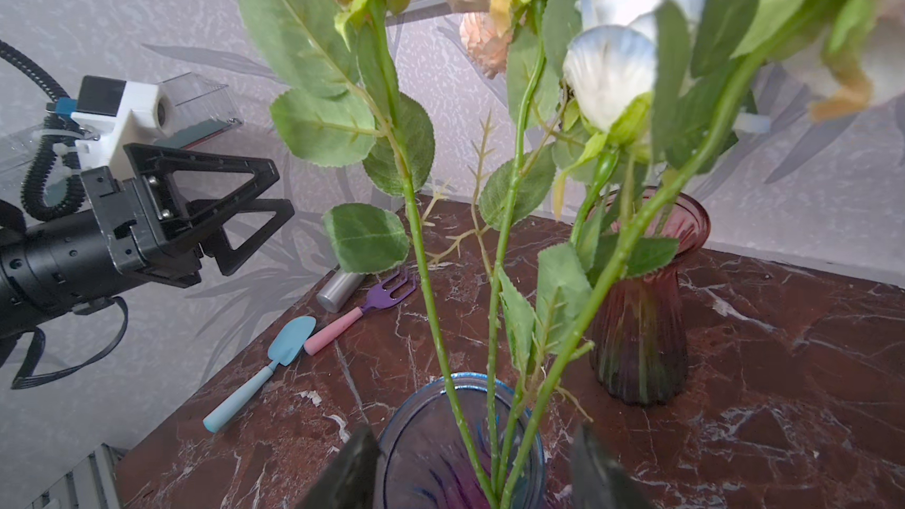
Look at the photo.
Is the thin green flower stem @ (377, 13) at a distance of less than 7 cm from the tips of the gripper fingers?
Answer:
No.
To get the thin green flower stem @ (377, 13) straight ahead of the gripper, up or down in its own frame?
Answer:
Up.
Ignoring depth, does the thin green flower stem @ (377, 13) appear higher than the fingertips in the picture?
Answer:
Yes.
